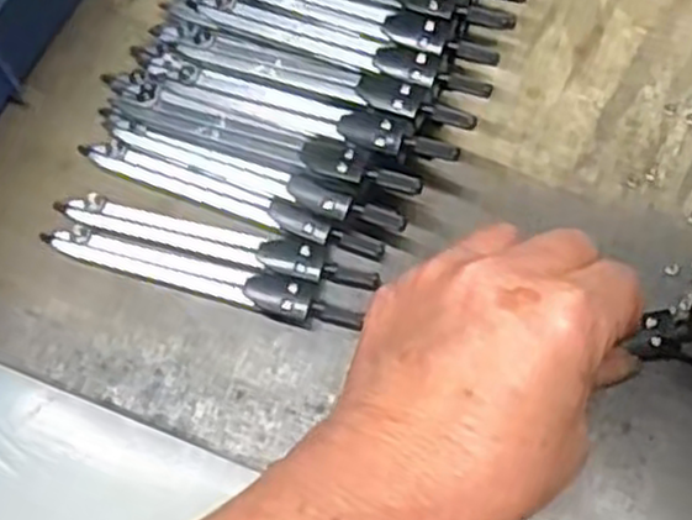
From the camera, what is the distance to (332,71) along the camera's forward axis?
0.32 metres

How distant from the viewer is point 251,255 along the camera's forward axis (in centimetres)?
31.5

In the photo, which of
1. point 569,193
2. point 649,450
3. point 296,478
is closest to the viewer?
point 296,478

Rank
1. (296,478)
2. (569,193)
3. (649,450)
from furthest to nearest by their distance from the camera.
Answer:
(569,193) > (649,450) > (296,478)

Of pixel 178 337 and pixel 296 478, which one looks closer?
pixel 296 478

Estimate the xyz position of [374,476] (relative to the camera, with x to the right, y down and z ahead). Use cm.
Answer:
(0.7, 5.4, 23.3)

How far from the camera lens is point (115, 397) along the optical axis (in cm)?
30.9

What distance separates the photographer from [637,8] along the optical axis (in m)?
0.35

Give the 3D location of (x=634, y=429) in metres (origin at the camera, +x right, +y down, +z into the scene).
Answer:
(0.092, 0.054, 0.294)

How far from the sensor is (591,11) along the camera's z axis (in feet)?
1.14

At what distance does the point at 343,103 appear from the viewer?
0.31 metres

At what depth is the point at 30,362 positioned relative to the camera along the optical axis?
0.32 m

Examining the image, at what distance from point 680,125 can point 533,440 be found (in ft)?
0.50

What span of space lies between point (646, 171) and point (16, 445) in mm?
230

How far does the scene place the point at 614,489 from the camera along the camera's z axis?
0.29 m

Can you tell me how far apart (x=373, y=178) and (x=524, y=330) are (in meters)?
0.09

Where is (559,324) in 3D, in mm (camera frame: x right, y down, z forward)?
(54, 16, 233)

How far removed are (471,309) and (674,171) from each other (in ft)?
0.41

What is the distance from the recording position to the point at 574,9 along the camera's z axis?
348 mm

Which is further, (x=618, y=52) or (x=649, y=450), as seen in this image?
(x=618, y=52)

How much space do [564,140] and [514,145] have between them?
18 mm

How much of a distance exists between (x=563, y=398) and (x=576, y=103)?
0.14 metres
